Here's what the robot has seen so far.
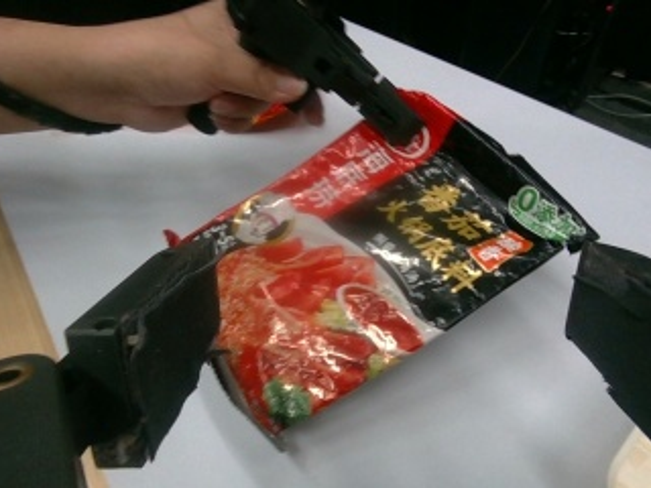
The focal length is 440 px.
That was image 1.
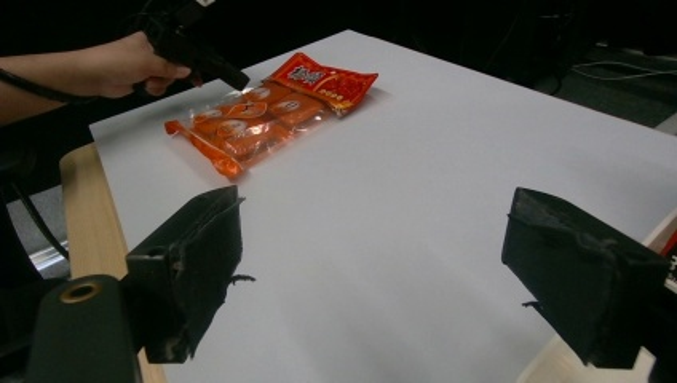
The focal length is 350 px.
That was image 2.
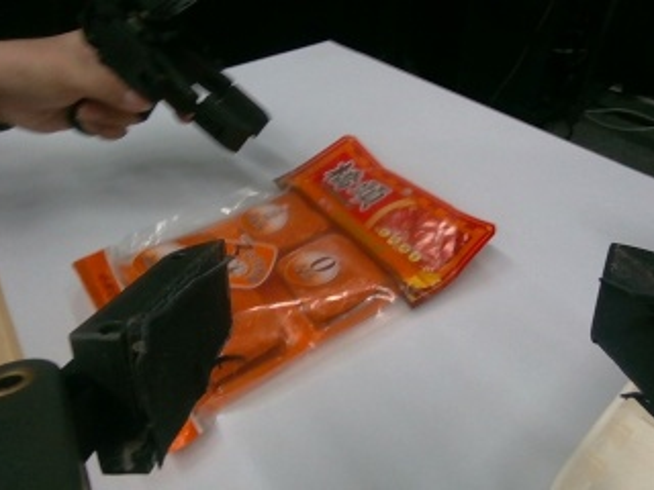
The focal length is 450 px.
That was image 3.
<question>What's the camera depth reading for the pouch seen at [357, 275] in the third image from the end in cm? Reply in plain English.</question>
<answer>Looks like 22.3 cm.</answer>
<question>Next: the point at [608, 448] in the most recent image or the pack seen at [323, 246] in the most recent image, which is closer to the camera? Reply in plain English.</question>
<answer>The point at [608, 448] in the most recent image, by the look of it.</answer>
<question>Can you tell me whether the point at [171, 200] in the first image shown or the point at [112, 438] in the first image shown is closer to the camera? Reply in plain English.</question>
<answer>Going with the point at [112, 438] in the first image shown.</answer>
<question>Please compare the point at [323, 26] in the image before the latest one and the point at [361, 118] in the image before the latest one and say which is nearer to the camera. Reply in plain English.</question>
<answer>The point at [361, 118] in the image before the latest one is nearer.</answer>
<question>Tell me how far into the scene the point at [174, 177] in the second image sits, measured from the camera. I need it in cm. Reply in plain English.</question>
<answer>Around 40.5 cm.</answer>
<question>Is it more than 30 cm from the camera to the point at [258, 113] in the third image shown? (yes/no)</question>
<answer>yes</answer>
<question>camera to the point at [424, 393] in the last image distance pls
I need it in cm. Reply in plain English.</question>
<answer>Around 25.2 cm.</answer>
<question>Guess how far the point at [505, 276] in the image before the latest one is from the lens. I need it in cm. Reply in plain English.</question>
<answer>I'd estimate 26.0 cm.</answer>
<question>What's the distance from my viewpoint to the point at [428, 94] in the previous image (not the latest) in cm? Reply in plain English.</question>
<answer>About 47.4 cm from the camera.</answer>
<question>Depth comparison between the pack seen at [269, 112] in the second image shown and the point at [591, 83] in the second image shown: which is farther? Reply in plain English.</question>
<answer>The point at [591, 83] in the second image shown is the more distant one.</answer>
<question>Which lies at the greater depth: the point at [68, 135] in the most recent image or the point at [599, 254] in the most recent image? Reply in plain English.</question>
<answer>The point at [68, 135] in the most recent image is the more distant one.</answer>
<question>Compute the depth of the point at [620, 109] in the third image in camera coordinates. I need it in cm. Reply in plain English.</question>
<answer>Depth: 179.1 cm.</answer>
